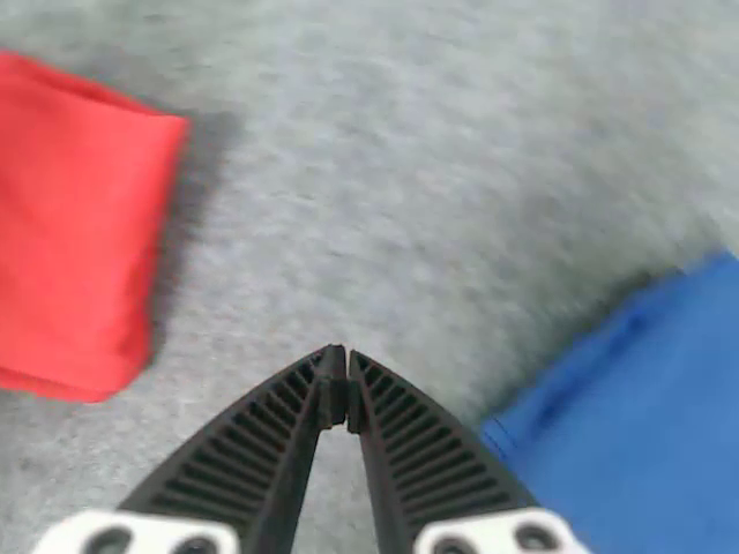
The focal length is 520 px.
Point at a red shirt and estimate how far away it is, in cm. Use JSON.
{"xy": [68, 244], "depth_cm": 23.6}
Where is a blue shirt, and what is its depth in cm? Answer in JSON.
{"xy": [647, 405], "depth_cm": 23.6}
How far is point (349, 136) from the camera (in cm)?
27.7
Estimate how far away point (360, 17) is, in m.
0.274
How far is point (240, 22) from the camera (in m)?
0.267
